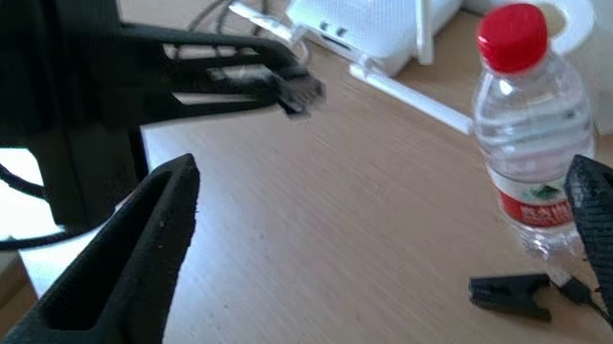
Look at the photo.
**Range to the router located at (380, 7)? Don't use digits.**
Fifty-seven centimetres

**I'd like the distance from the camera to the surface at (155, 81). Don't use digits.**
Twenty-one centimetres

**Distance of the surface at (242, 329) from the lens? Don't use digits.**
Forty-seven centimetres

